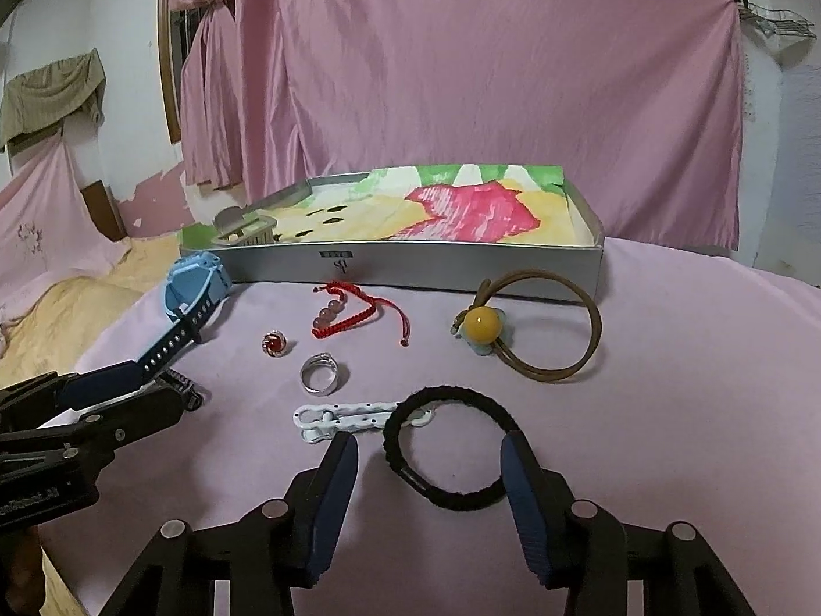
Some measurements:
Scanning the image left to right, which of the yellow bead at x=482, y=326 or the white clip would the arm reach last?
(A) the yellow bead (B) the white clip
=> A
To get the white clip sliding toward the yellow bead at x=482, y=326, which side of it do I hit, left or right, camera view?
(A) right (B) left
=> B
Reading the picture downward from its upper edge, which comes last, the white clip or the yellow bead at x=482, y=326?
(A) the white clip (B) the yellow bead
=> A
If someone viewed this photo upside down, would the yellow bead at x=482, y=326 look lower than the white clip to them?
(A) yes (B) no
=> A
